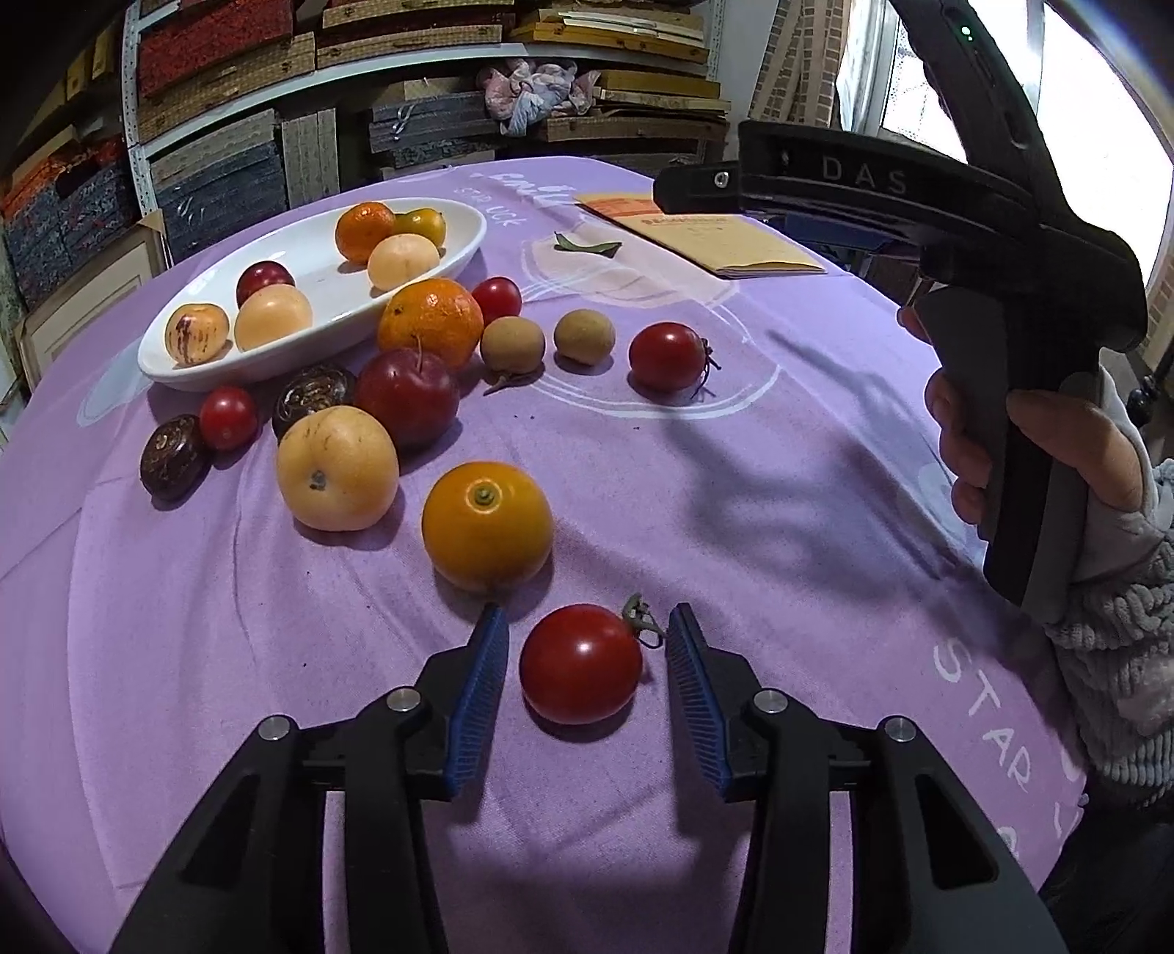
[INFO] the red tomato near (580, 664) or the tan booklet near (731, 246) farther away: the tan booklet
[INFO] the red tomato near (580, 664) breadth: 3cm
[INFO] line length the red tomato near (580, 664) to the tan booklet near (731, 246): 36cm
